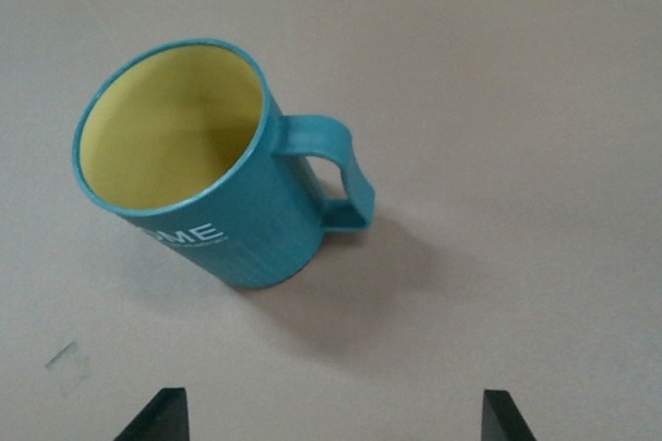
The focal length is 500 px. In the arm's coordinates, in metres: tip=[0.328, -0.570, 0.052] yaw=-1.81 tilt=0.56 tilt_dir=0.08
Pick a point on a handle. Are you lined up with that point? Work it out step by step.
Handle: pixel (309, 134)
Where the gripper would land: (373, 429)
Offset right in the picture: about -0.006 m
Offset up in the picture: about 0.100 m
Picture right, in the arm's axes = (cos(yaw), sin(yaw)) = (cos(-1.81), sin(-1.81)) = (-0.237, -0.972)
Picture up, in the arm's axes = (-sin(yaw), cos(yaw)) = (0.972, -0.237)
Move = offset right * picture right + offset up * picture up = -0.006 * (-0.237, -0.972) + 0.100 * (0.972, -0.237) = (0.099, -0.018) m
Target = tip + move = (0.328, -0.570) + (0.099, -0.018) = (0.427, -0.588) m
Distance to move = sqrt(0.099^2 + (-0.018)^2) = 0.101 m
Lined up (within 0.02 m)? 0.101 >= 0.02, so no
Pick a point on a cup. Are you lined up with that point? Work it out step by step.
Cup: pixel (189, 152)
Where the gripper would land: (373, 429)
Offset right in the picture: about -0.086 m
Offset up in the picture: about 0.134 m
Picture right, in the arm's axes = (cos(yaw), sin(yaw)) = (cos(-1.81), sin(-1.81)) = (-0.237, -0.972)
Picture up, in the arm's axes = (-sin(yaw), cos(yaw)) = (0.972, -0.237)
Move = offset right * picture right + offset up * picture up = -0.086 * (-0.237, -0.972) + 0.134 * (0.972, -0.237) = (0.151, 0.052) m
Target = tip + move = (0.328, -0.570) + (0.151, 0.052) = (0.479, -0.518) m
Distance to move = sqrt(0.151^2 + 0.052^2) = 0.160 m
Lined up (within 0.02 m)? 0.160 >= 0.02, so no
